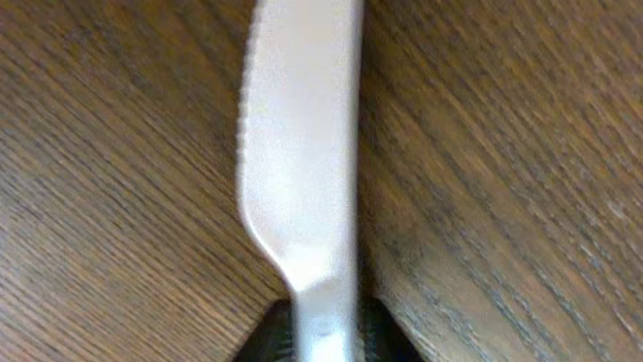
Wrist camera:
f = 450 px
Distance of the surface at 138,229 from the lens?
0.095 meters or so.
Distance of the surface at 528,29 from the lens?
0.085 meters or so.
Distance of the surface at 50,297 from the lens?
0.099 meters or so.
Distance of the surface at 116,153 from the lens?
0.091 meters or so.
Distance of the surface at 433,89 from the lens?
0.088 meters or so.
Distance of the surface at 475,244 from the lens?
0.094 meters or so.
